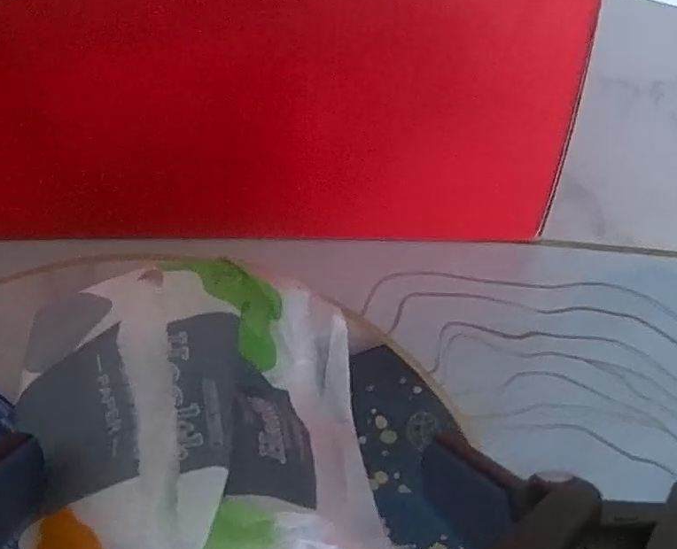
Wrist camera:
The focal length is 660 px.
greater camera distance (the spot at pixel [332, 429], the spot at pixel [571, 174]): the spot at pixel [571, 174]
the spot at pixel [175, 245] depth (from camera): 24.3 centimeters
less depth (the spot at pixel [38, 114] vs the spot at pixel [455, 511]): the spot at pixel [455, 511]
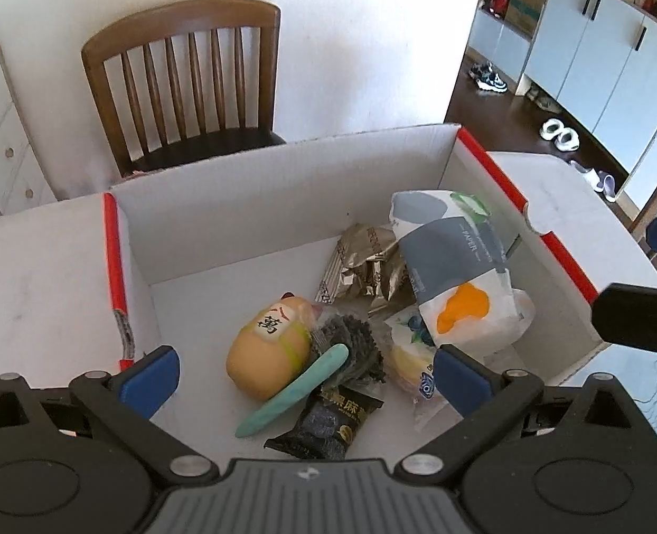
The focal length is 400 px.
greater camera distance (the spot at pixel [327, 25], the spot at pixel [121, 315]): the spot at pixel [327, 25]
the spot at pixel [6, 50] depth (from camera): 58.5 centimeters
less depth (the spot at pixel [37, 328] vs the spot at pixel [230, 130]): the spot at pixel [37, 328]
